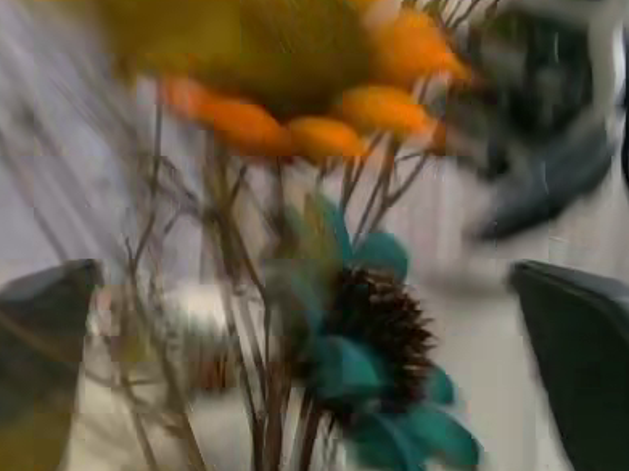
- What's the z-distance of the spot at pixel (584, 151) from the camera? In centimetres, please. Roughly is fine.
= 23
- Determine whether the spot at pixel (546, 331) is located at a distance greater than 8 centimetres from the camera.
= yes
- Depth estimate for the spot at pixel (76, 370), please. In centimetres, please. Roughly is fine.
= 9
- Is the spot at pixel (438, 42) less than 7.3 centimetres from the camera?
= no
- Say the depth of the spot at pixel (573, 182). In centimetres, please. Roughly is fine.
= 22
